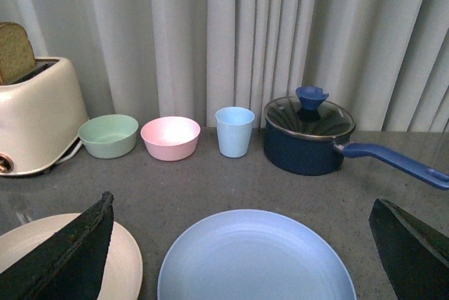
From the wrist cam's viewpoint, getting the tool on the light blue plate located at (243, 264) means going down.
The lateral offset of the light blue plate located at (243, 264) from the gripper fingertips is three centimetres right.
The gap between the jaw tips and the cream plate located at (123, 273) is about thirty-three centimetres.
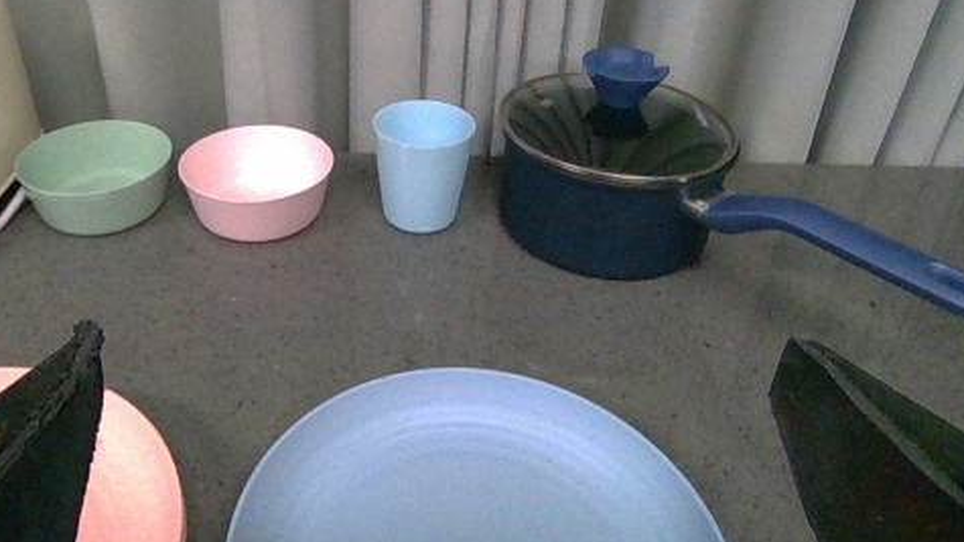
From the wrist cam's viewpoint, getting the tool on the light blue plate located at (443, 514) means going down.
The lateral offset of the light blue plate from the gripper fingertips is three centimetres right.
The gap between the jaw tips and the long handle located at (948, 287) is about forty-three centimetres.
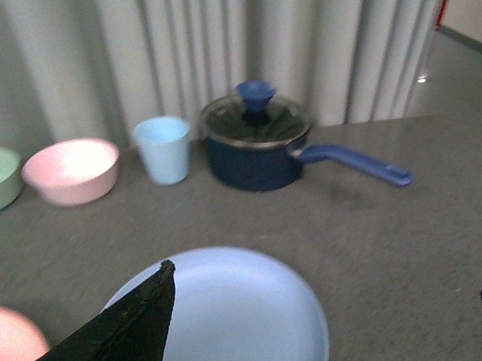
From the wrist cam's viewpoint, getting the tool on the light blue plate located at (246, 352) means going down.
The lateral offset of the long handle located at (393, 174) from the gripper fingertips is eleven centimetres right.
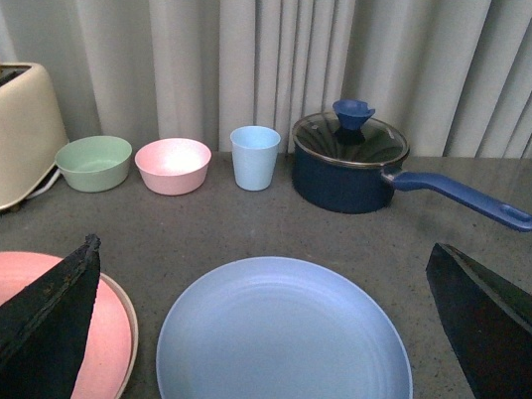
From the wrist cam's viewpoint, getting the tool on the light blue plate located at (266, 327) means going down.
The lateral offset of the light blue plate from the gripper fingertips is three centimetres right.
